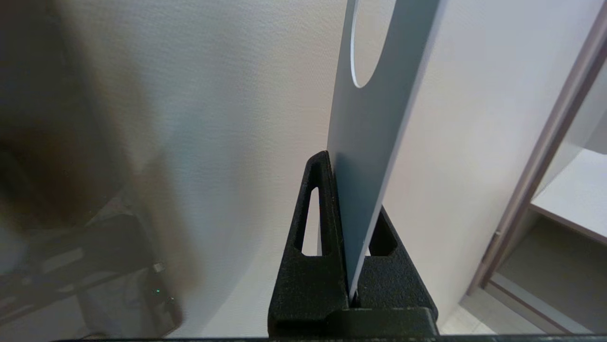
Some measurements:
<question>In this photo, does pixel (527,174) lie less than 0.4 meters from the point the shot was taken from? True or false?</question>
<answer>False.</answer>
<question>In this photo, does pixel (153,92) lie less than 0.072 meters from the point the shot was taken from? True or false?</question>
<answer>False.</answer>
<question>In this photo, does pixel (547,260) lie less than 2 meters from the point the shot was taken from? True or false?</question>
<answer>True.</answer>
<question>In this photo, does pixel (569,296) lie less than 0.4 meters from the point the shot was taken from? True or false?</question>
<answer>False.</answer>
<question>In this photo, does pixel (216,141) lie less than 0.3 meters from the point the shot was taken from? True or false?</question>
<answer>True.</answer>
<question>In this photo, does pixel (292,130) lie less than 0.1 meters from the point the shot was taken from? True or false?</question>
<answer>False.</answer>
